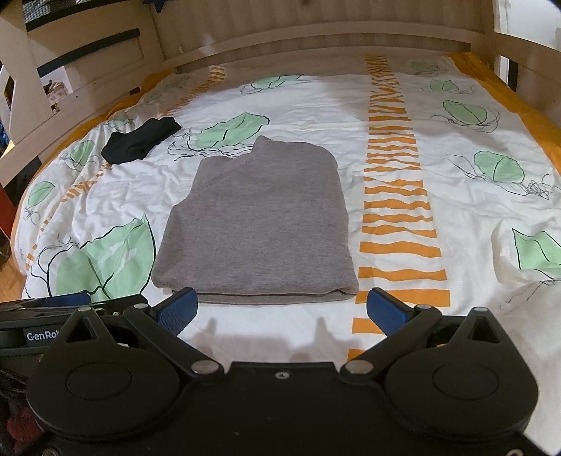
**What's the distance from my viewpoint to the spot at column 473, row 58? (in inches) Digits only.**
28.0

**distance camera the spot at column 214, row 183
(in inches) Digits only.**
13.1

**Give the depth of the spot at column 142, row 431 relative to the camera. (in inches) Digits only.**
1.3

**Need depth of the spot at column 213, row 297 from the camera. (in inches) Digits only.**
10.5

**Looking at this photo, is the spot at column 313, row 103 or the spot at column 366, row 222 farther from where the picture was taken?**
spot at column 313, row 103

